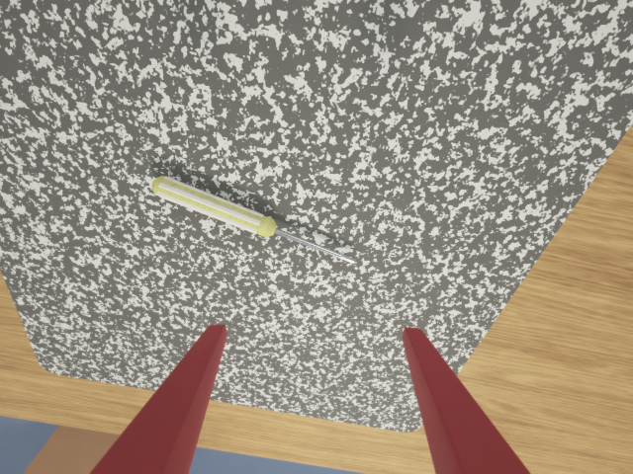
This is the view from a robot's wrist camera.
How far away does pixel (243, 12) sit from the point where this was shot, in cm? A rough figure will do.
14
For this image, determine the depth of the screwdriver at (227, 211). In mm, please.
177
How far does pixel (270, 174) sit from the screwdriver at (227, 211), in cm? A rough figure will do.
3
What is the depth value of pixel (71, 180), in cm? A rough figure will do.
19
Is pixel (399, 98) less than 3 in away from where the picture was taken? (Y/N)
N
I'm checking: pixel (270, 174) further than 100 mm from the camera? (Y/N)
Y
